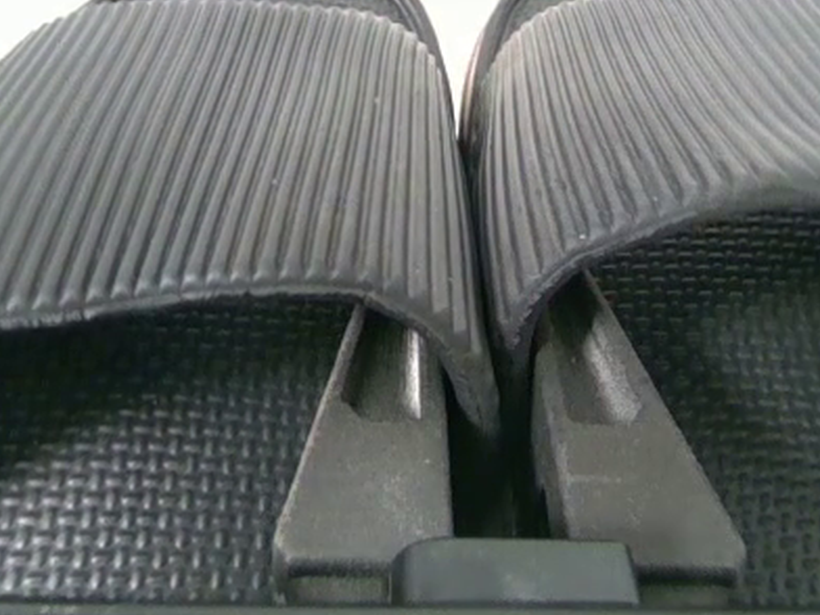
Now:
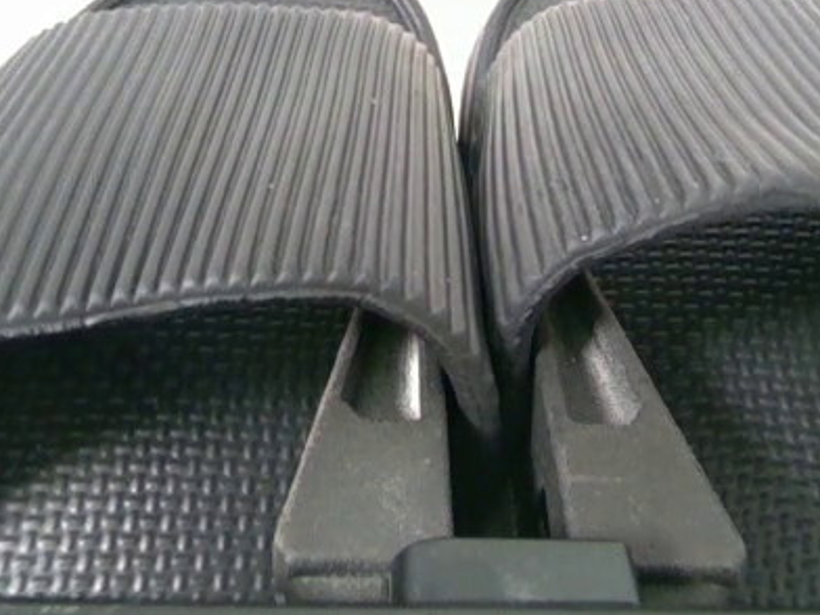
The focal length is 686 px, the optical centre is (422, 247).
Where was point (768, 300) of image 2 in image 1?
moved
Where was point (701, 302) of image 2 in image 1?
moved
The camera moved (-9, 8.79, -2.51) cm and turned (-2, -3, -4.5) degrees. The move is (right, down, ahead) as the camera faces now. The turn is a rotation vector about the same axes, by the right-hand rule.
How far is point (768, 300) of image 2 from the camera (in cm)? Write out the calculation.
In image 1: it moved, so can't triangulate
Depth by eye ≈ 11.4 cm
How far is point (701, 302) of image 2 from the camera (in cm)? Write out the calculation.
In image 1: it moved, so can't triangulate
Depth by eye ≈ 10.8 cm
